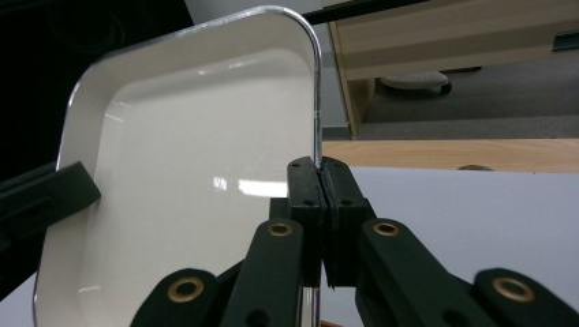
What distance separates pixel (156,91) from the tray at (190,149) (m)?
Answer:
approx. 0.065 metres
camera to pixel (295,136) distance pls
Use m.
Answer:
approx. 0.169 metres
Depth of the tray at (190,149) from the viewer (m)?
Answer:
approx. 0.200 metres
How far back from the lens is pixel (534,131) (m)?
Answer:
approx. 1.251 metres
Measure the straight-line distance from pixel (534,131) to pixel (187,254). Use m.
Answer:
approx. 1.553 metres
